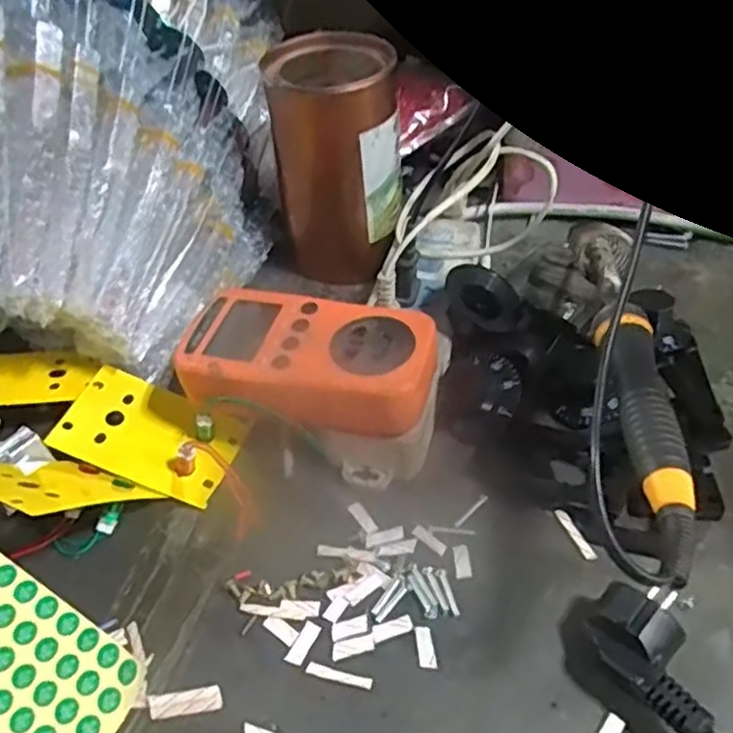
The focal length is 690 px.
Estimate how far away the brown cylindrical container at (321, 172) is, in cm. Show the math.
Endpoints: (326, 30), (336, 284)
True size ≈ 17.0 cm
Apparent size = √((336 - 326)² + (284 - 30)²) = 254 px
Depth = focal length × true size / apparent size = 690 × 17.0 / 254 = 46.2 cm
